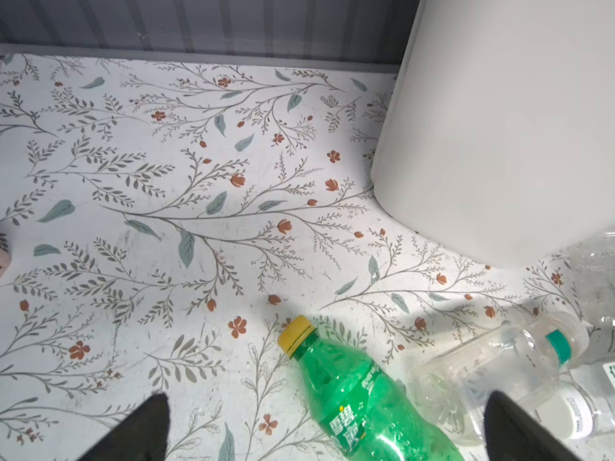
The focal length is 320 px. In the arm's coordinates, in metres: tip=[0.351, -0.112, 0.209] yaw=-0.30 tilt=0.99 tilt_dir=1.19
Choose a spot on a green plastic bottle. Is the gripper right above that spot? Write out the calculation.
Green plastic bottle: at (401, 450)
Where the gripper would land: (294, 420)
Offset right in the picture ≈ 0.070 m
Offset up in the picture ≈ -0.018 m
Picture right, in the arm's axes = (cos(yaw), sin(yaw)) = (cos(-0.30), sin(-0.30)) = (0.955, -0.296)
Picture up, in the arm's axes = (-sin(yaw), cos(yaw)) = (0.296, 0.955)
Move = offset right * picture right + offset up * picture up = 0.070 * (0.955, -0.296) + (-0.018) * (0.296, 0.955) = (0.062, -0.038) m
Goal = tip + move = (0.351, -0.112) + (0.062, -0.038) = (0.413, -0.150) m
Length of the move = sqrt(0.062^2 + (-0.038)^2) = 0.073 m
Lined up (within 0.02 m)? 0.073 >= 0.02, so no
